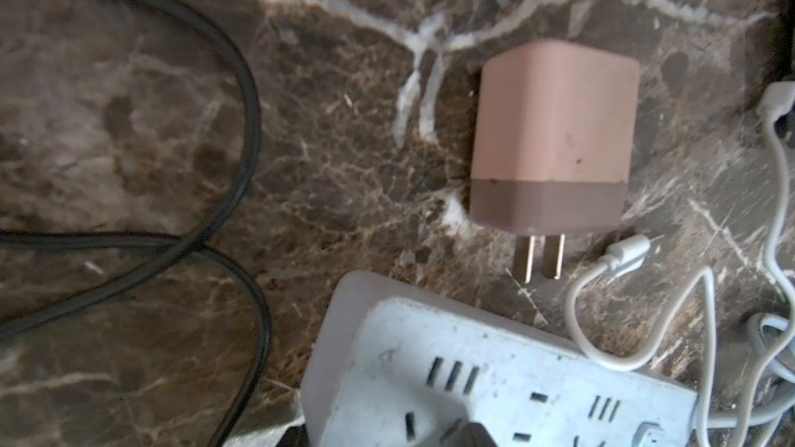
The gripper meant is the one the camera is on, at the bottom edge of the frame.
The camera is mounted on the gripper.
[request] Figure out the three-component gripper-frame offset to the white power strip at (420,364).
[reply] Right 9 mm, then up 26 mm, then forward 1 mm.
